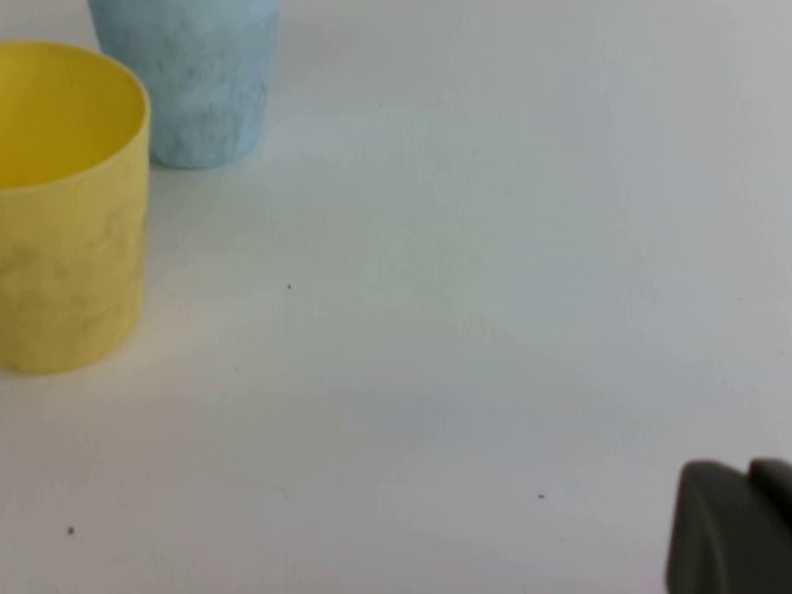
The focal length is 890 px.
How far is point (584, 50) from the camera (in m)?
0.503
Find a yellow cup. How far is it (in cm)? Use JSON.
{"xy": [30, 129], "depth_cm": 29.3}
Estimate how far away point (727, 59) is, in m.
0.511
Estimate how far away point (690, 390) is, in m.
0.318
